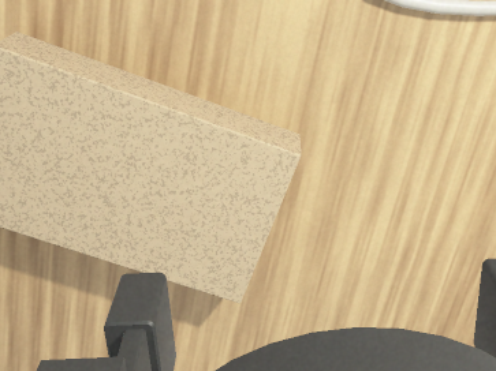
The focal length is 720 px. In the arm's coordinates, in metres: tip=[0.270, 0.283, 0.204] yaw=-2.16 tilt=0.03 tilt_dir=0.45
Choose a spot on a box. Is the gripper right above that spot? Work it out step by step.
Box: at (126, 168)
Where the gripper would land: (301, 70)
Error right in the image ≈ -0.086 m
Error up in the image ≈ -0.037 m
Image right, in the arm's axes = (cos(yaw), sin(yaw)) = (cos(-2.16), sin(-2.16)) = (-0.556, -0.831)
Image up, in the arm's axes = (-sin(yaw), cos(yaw)) = (0.831, -0.556)
Move = error right · image right + error up · image up = -0.086 · (-0.556, -0.831) + (-0.037) · (0.831, -0.556) = (0.017, 0.092) m
Target = tip + move = (0.270, 0.283) + (0.017, 0.092) = (0.287, 0.375) m
Distance to move = √(0.017² + 0.092²) = 0.094 m
Lined up (within 0.02 m)? 0.094 ≥ 0.02, so no
